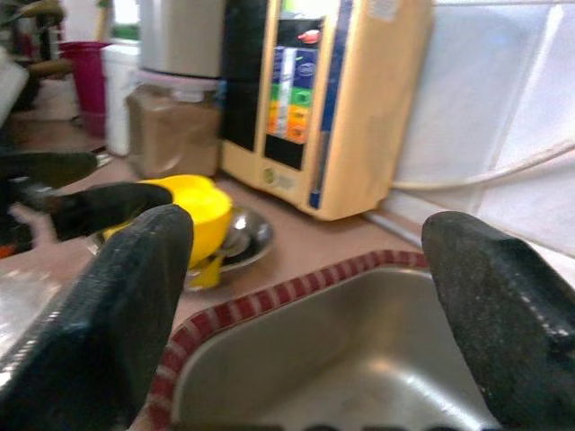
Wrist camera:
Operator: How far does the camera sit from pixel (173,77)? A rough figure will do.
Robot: ~46 cm
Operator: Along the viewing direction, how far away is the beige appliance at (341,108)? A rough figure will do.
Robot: ~36 cm
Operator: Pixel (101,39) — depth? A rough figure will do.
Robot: ~74 cm
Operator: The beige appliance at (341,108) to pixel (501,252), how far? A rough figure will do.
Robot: ~31 cm
